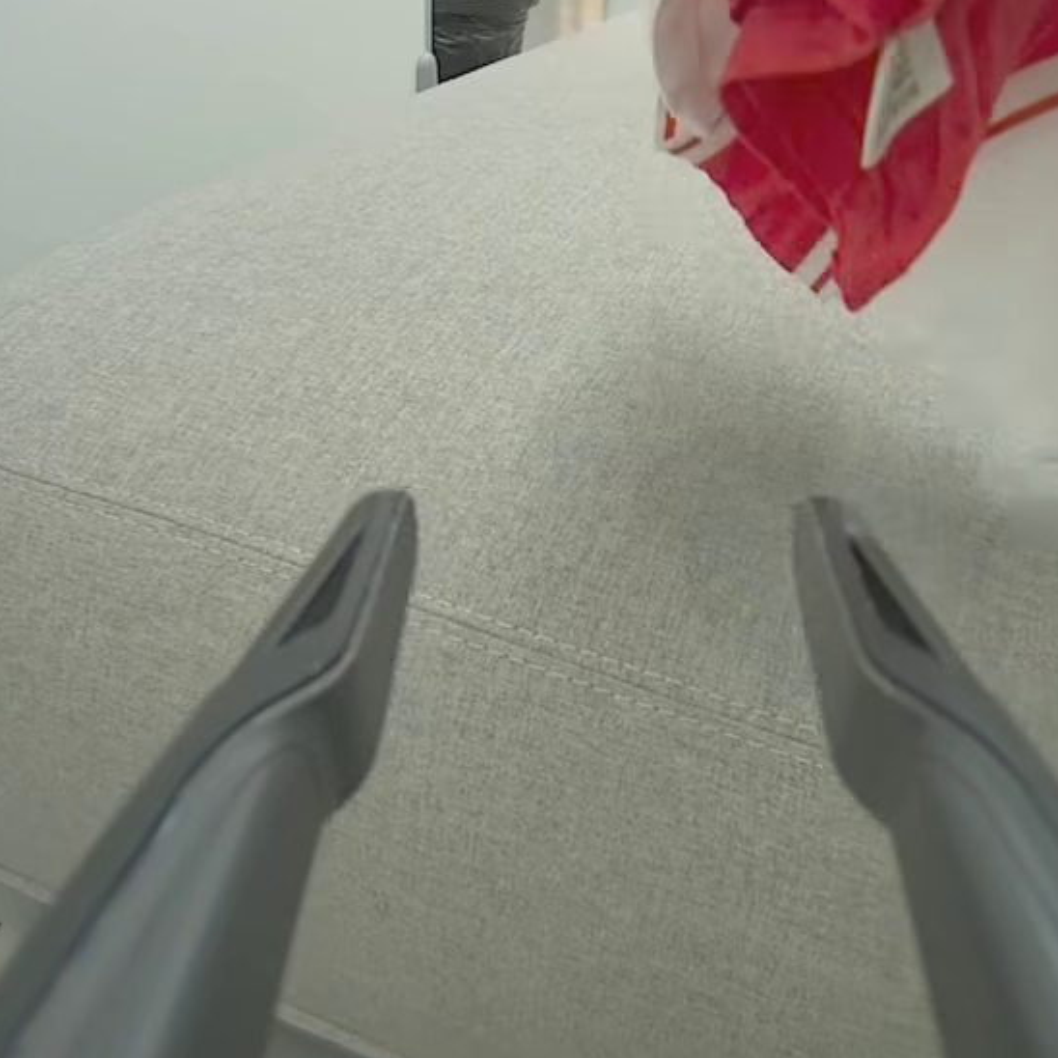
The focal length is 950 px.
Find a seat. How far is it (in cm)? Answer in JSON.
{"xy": [499, 389], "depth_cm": 32.9}
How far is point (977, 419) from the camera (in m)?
0.331
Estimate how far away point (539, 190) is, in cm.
45.7
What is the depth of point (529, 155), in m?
0.498
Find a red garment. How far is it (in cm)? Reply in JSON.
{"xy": [921, 0], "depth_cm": 14.8}
